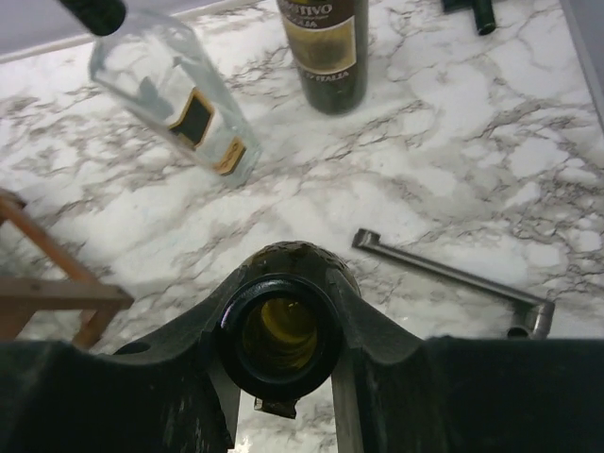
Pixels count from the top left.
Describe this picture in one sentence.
A gripper is around a dark bottle seen from above on a white and grey marbled surface, with other bottles, a metal bar and a wooden object nearby.

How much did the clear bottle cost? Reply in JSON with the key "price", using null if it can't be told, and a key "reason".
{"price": null, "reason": "The photo doesn't show what the bottle cost."}

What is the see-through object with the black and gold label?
A clear glass bottle

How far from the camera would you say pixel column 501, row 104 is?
Roughly 15.8 inches.

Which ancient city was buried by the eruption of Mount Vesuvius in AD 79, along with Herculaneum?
Pompeii

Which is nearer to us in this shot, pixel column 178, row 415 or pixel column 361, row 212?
Pixel column 178, row 415.

